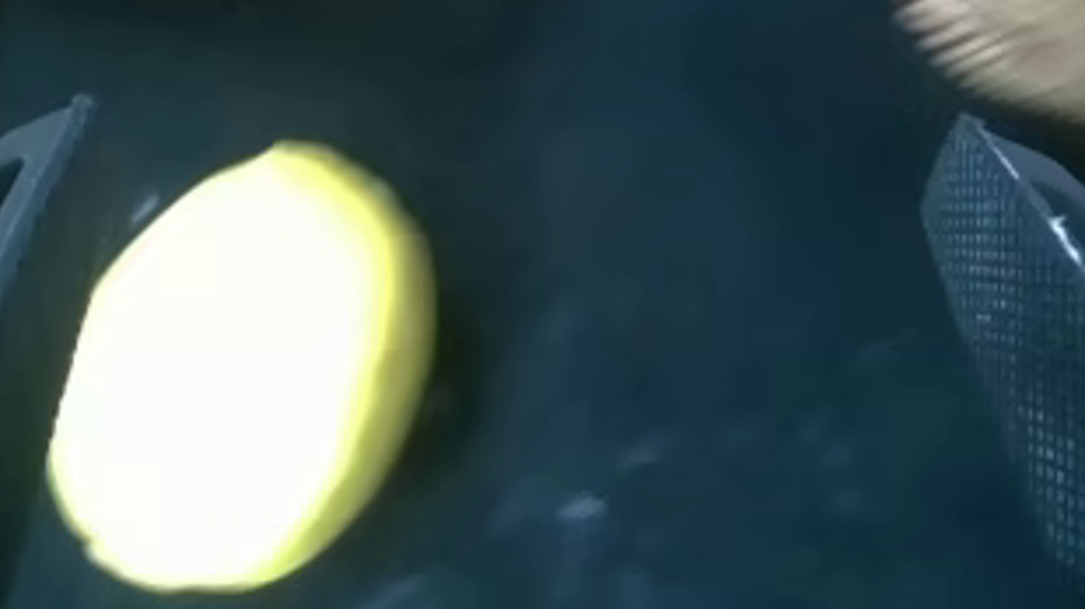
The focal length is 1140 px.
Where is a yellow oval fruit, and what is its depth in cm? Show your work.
Pixel: (257, 320)
Edges: (182, 586), (314, 147)
Size in the image = sqrt((314 - 182)^2 + (586 - 147)^2) = 458 px
Physical size ≈ 8.2 cm
Depth = focal length * physical size / size in the image = 1140 * 8.2 / 458 = 20.4 cm
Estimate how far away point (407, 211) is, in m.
0.243
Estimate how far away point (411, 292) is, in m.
0.206
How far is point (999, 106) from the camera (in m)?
0.222
